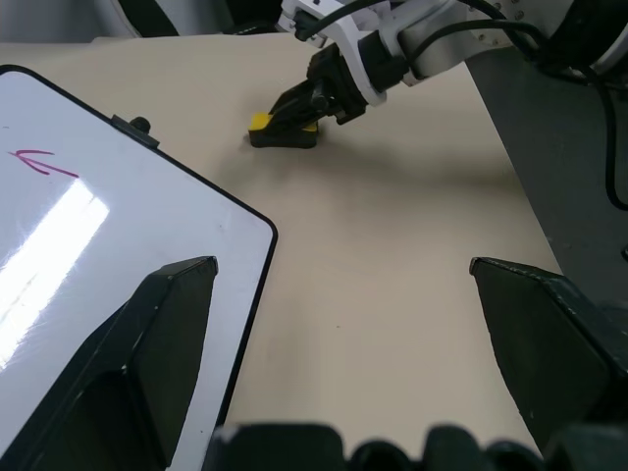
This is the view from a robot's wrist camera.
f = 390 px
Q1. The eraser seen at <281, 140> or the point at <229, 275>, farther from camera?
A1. The eraser seen at <281, 140> is the farther one.

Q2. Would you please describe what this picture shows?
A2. A robot arm's gripper holds a small yellow and black object on a pale tabletop beside a whiteboard with a red arrow drawn on it, with the dark jaws of another gripper in the foreground.

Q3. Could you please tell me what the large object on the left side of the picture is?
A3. It is a whiteboard with a black frame.

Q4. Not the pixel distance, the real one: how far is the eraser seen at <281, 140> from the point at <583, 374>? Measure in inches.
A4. About 13.3 inches apart.

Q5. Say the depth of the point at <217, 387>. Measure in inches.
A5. Roughly 7.9 inches from the viewpoint.

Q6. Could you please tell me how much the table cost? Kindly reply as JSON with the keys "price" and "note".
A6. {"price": null, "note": "The price of the table can't be told from the photo."}

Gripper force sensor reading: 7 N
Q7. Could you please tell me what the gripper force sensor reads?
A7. The gripper force sensor reads 7 N.

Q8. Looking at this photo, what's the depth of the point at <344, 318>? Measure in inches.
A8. Depth: 9.3 inches.

